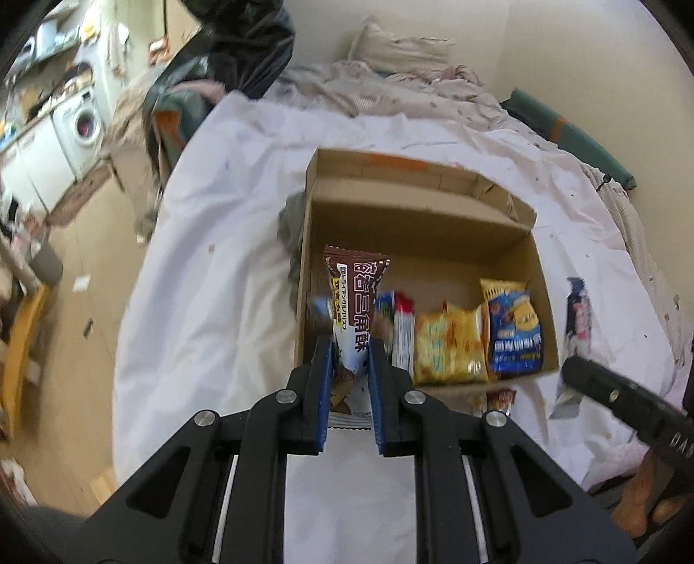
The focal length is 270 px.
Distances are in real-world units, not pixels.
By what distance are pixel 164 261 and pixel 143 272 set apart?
3.7 cm

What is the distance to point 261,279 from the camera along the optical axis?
349 millimetres

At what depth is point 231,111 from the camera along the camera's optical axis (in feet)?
1.470

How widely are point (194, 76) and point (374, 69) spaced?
3.725 ft

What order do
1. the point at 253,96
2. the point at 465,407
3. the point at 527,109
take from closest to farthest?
the point at 465,407, the point at 253,96, the point at 527,109

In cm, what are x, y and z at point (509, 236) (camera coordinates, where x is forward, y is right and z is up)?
(30.0, 20.8, 5.5)

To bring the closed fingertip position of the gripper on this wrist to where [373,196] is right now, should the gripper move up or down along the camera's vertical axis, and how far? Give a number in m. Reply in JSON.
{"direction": "up", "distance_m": 0.125}

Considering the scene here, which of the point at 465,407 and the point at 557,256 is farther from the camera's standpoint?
the point at 557,256

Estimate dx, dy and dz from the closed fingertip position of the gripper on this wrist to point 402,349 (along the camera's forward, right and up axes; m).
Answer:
(0.126, 0.054, -0.037)

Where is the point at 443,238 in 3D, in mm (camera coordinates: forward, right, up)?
(315, 118, 49)

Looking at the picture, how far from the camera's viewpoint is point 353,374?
11.1cm

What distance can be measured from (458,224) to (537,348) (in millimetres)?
173

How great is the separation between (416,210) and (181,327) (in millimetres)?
319

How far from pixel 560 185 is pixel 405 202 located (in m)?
0.674

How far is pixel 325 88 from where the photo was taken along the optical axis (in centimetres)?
78.0

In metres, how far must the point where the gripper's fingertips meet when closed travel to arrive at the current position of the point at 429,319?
0.183

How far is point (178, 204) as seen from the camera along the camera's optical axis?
344 mm

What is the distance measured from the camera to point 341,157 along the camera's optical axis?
15.60 inches

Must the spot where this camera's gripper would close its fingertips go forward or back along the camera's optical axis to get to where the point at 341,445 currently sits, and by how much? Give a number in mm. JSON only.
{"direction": "forward", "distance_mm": 107}

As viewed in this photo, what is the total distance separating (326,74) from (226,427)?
1.374 m

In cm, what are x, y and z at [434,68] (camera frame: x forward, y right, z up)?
(113.2, 49.5, 120.8)

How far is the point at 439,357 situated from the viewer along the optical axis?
272 millimetres

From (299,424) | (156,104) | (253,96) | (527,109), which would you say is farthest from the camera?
(527,109)

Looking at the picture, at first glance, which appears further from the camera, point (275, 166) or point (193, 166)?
point (275, 166)

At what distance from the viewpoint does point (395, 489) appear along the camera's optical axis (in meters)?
0.211

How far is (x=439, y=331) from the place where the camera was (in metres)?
0.278
